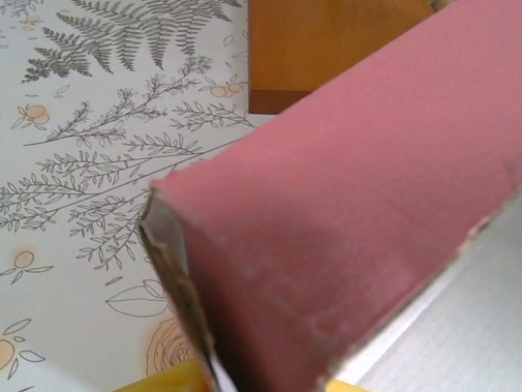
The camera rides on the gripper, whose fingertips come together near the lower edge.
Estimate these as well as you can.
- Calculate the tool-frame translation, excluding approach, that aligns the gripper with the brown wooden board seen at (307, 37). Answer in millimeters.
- 44mm to the right, 71mm up
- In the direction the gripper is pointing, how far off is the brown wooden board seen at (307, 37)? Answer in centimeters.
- 19.7cm
